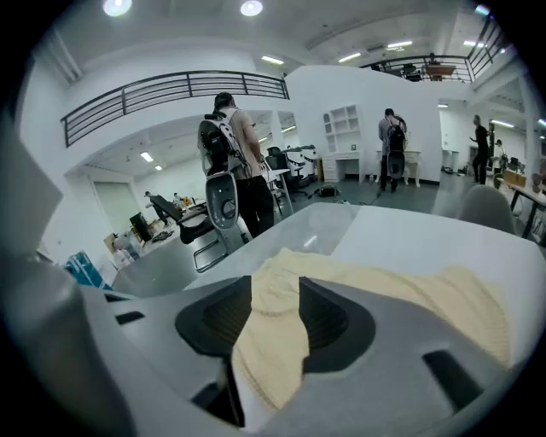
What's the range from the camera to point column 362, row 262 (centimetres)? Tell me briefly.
The depth is 22.1 cm.
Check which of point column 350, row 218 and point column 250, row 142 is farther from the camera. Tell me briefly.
Point column 250, row 142.
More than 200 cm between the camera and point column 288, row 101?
yes
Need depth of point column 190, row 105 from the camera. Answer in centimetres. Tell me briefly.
It's 200.4 cm away.
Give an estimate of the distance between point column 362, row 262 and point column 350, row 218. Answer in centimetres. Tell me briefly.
My estimate is 18.1 cm.
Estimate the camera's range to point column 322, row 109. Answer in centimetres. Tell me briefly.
290.3 cm.
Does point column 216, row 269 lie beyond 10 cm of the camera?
yes
